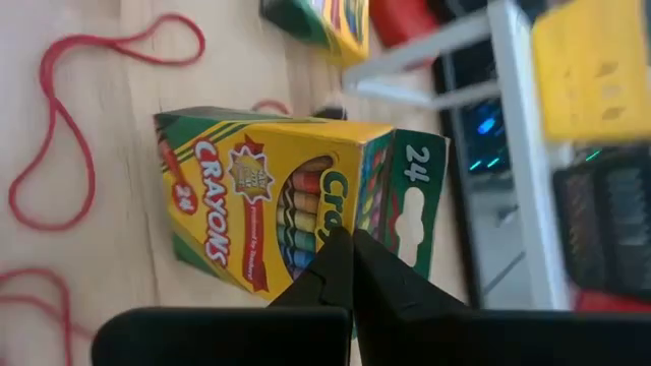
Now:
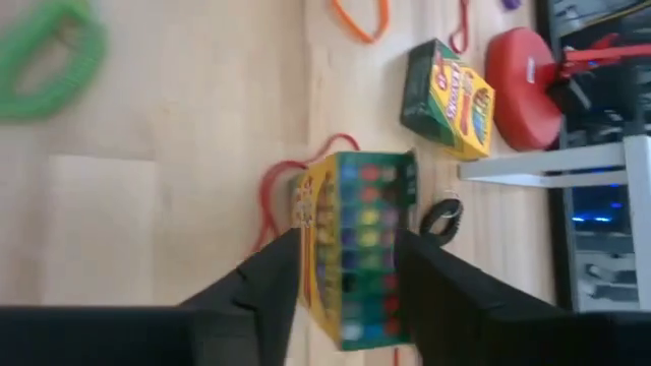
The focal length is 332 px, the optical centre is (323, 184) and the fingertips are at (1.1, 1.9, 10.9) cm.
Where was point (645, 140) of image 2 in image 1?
[505, 3]
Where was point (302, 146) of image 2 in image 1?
[112, 22]
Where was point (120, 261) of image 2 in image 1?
out of view
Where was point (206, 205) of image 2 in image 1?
out of view
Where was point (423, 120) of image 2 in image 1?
[286, 8]
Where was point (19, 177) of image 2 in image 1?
out of view
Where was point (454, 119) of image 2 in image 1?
[322, 8]
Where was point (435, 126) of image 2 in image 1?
[302, 17]
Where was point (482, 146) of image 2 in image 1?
[359, 47]
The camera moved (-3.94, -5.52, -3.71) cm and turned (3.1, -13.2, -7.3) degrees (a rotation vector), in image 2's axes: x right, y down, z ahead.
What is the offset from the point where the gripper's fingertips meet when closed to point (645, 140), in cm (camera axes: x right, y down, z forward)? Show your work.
Match in image 1: (505, 3)
Lens distortion: small
With the camera's turn undone = (505, 3) rotated by (-3.1, 13.2, 7.3) degrees = (639, 28)
Shift in y = 28 - 140 = -112 px
Pixels from centre = 28 - 184 = -156 px
Depth = (focal length · move down - pixels from centre · move ahead) / shift = (332 · (-5.52) - (-156) · (-3.71)) / (-112) = (-1832.64 - 578.76) / (-112) = -2411.4 / (-112) = 21.5 cm
Right of the camera ≈ 21.1 cm
Down from the camera ≈ -2.9 cm
Offset = (right, down, depth) - fingertips = (21.1, -2.9, 21.5) - (1.1, 1.9, 10.9) = (20.0, -4.8, 10.6) cm
Between the fingers? no
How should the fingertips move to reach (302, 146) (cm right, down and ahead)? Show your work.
Match in image 1: (112, 22)
Lens distortion: small
With the camera's turn undone = (112, 22) rotated by (-3.1, 13.2, 7.3) degrees = (228, 41)
Shift in y = 41 - 146 = -105 px
Pixels from centre = 41 - 184 = -143 px
Depth = (focal length · move down - pixels from centre · move ahead) / shift = (332 · (-5.52) - (-143) · (-3.71)) / (-105) = (-1832.64 - 530.53) / (-105) = -2363.17 / (-105) = 22.5 cm
Right of the camera = (x - centre x) · depth / focal length = (302 - 323) · 22.5 / 332 = -1.4 cm
Down from the camera = (y - centre y) · depth / focal length = (146 - 184) · 22.5 / 332 = -2.6 cm
Offset = (right, down, depth) - fingertips = (-1.4, -2.6, 22.5) - (1.1, 1.9, 10.9) = (-2.5, -4.5, 11.6) cm
Between the fingers? no
